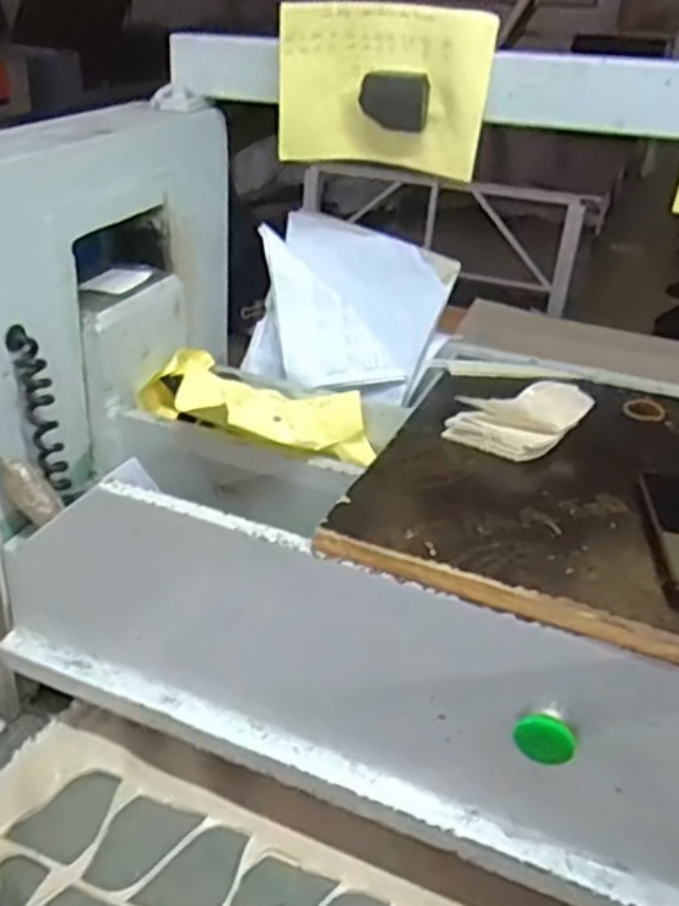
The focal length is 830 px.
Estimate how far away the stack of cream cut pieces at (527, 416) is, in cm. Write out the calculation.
Opposite edges: (441, 435), (594, 405)
Actual size ≈ 13.5 cm
Apparent size = √((594 − 441)² + (435 − 405)²) = 156 px
Depth = focal length × actual size / apparent size = 830 × 13.5 / 156 = 71.8 cm
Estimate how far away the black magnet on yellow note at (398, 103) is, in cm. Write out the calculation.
Opposite edges: (358, 101), (428, 101)
Actual size ≈ 6.9 cm
Apparent size = 428 − 358 = 70 px
Depth = focal length × actual size / apparent size = 830 × 6.9 / 70 = 81.8 cm
